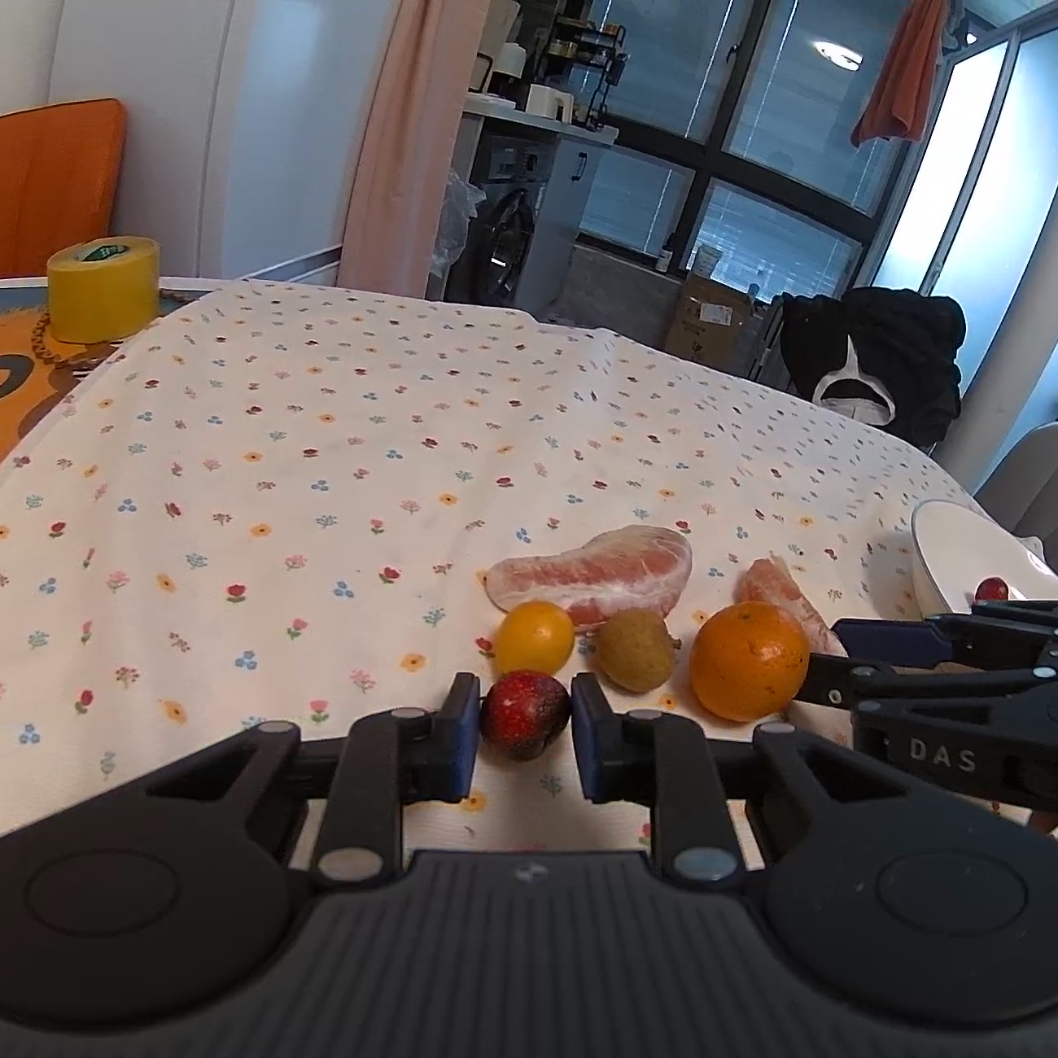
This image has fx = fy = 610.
If I tell a helper to swap the brownish-green fruit near (x=635, y=649) with the yellow tape roll, in which direction would they carry the yellow tape roll across the image, right or left?
right

Which way should the wrist shift in the image, left or right, to go from hovering above the yellow tape roll to hovering above the small yellow fruit near (x=533, y=637)?
right

Reading the picture as a north-up map, is the yellow tape roll further south than the small yellow fruit near (x=533, y=637)?
no

Which fits the blank to make this true, farther from or closer to: 'the long pomelo segment is ___ the camera than the small red fruit near (x=525, y=714)'?
farther from

